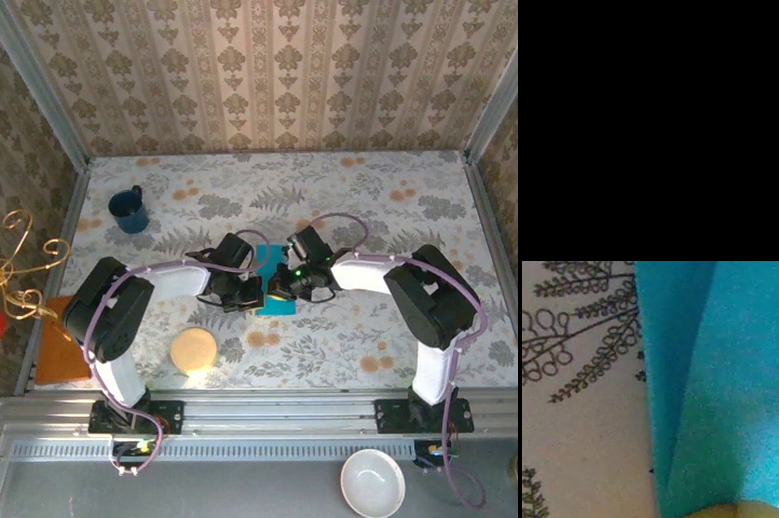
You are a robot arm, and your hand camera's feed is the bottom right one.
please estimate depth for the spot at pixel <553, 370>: The distance between the camera and the spot at pixel <553, 370> comes out to 7 cm.
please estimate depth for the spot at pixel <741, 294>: The distance between the camera and the spot at pixel <741, 294> comes out to 7 cm.
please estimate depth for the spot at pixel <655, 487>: The distance between the camera and the spot at pixel <655, 487> comes out to 8 cm.
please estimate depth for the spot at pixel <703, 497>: The distance between the camera and the spot at pixel <703, 497> comes out to 9 cm.
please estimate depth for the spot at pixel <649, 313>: The distance between the camera and the spot at pixel <649, 313> comes out to 7 cm.
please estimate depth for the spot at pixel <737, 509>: The distance between the camera and the spot at pixel <737, 509> comes out to 9 cm.
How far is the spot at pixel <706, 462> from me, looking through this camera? Relative to the camera, the spot at pixel <706, 462> sits at a depth of 9 cm.
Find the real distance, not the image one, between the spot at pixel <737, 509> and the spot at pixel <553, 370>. The Euclidean distance from the spot at pixel <737, 509> to the spot at pixel <553, 370> measures 4 cm.
